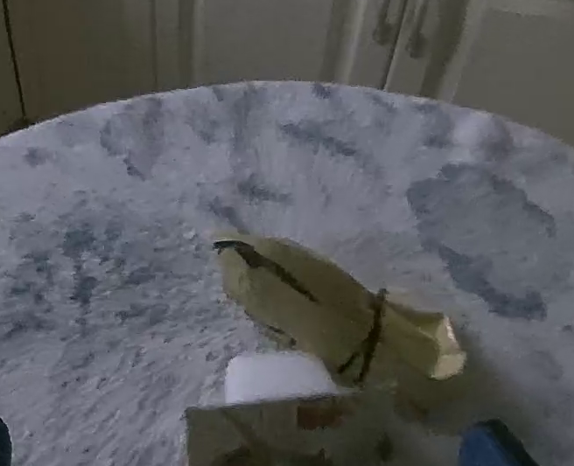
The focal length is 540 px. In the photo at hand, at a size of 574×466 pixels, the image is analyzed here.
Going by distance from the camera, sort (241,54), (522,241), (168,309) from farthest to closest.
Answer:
(241,54) → (522,241) → (168,309)

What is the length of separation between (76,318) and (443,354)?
0.351 ft

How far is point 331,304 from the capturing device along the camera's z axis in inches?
5.49

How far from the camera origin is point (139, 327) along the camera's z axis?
16.1 cm

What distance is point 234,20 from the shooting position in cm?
79.9

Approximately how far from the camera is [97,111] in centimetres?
23.3

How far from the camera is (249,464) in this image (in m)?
0.126

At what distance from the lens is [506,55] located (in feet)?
2.146

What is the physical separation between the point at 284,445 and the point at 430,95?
69.0 cm

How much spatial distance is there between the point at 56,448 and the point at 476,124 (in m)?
0.240

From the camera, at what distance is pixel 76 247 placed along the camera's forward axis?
0.585ft

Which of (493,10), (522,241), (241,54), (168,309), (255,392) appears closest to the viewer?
(255,392)

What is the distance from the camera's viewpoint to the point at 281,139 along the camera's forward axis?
235 mm

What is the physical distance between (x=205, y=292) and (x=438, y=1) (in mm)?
611

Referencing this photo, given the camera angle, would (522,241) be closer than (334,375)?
No

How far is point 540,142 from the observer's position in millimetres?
272

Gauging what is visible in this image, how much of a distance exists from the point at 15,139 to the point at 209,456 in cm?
16.2

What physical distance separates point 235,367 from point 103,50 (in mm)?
944

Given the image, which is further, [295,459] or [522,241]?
[522,241]

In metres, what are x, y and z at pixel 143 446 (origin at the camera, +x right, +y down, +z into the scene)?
(-0.037, 0.056, 0.135)

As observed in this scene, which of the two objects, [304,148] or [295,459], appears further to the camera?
[304,148]

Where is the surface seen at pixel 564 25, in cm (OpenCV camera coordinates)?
(34.4, -25.5, 59.0)

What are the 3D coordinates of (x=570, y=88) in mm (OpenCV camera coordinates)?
(367, -188, 637)
